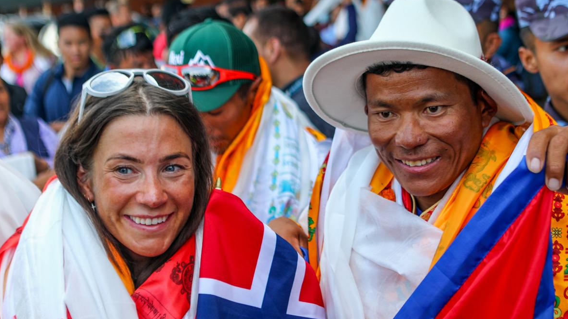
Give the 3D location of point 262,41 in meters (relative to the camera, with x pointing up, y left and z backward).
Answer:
(0.85, 0.15, -4.45)

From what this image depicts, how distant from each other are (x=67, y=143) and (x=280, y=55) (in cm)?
244

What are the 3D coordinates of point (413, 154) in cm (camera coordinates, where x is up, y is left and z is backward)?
(2, -44, -210)

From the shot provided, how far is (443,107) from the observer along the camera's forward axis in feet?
6.80

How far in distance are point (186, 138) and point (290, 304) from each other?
677 millimetres

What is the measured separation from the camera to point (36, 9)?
25753mm

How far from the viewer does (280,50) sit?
14.4 ft

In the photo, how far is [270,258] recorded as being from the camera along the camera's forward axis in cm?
214

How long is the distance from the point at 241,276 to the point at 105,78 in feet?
2.75

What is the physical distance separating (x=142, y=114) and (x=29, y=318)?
72 cm

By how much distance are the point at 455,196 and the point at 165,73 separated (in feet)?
3.68

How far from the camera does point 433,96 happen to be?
2.05 metres

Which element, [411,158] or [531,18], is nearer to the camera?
[411,158]

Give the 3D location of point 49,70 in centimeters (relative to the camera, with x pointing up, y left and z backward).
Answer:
(85, 223, -590)

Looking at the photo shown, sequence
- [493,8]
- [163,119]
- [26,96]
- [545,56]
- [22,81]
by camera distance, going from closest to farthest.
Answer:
[163,119]
[545,56]
[493,8]
[26,96]
[22,81]

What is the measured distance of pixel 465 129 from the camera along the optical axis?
2.09m

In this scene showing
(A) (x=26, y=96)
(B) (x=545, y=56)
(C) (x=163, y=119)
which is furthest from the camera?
(A) (x=26, y=96)

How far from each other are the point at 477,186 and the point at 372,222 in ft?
1.27

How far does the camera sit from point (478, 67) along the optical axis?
6.51ft

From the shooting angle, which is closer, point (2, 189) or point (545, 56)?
point (2, 189)

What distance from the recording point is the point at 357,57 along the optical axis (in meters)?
2.15

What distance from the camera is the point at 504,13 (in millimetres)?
6214

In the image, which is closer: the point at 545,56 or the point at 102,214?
the point at 102,214
